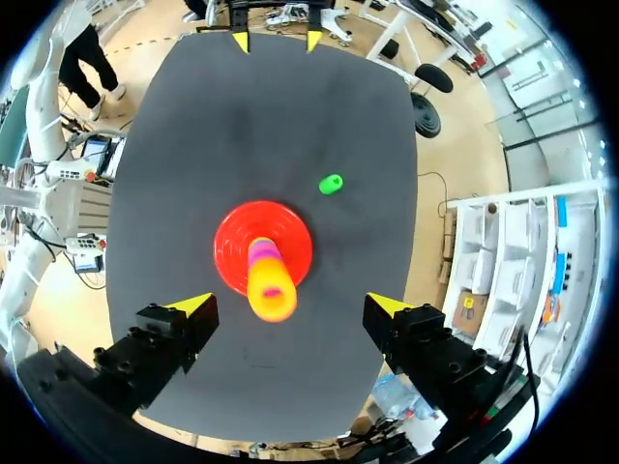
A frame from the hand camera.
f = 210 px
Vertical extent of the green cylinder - 5 centimetres
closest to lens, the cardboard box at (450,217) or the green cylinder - the green cylinder
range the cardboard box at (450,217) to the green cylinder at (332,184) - 148 centimetres
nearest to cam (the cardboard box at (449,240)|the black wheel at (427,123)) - the black wheel
